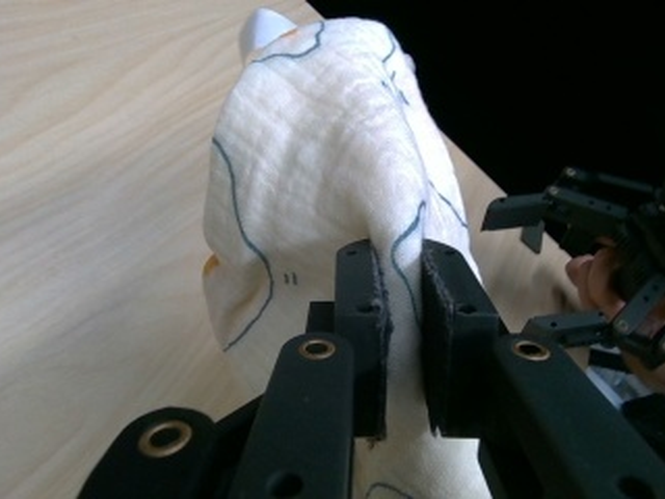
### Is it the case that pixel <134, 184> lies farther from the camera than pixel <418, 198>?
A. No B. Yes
B

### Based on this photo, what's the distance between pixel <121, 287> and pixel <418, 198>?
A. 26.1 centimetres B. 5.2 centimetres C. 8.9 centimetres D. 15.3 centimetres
D

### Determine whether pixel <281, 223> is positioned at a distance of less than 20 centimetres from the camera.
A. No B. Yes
B

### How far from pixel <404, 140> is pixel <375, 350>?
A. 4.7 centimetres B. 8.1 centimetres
A

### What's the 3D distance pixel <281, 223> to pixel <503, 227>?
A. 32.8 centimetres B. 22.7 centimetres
B

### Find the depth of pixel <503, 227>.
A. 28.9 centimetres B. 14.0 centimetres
A

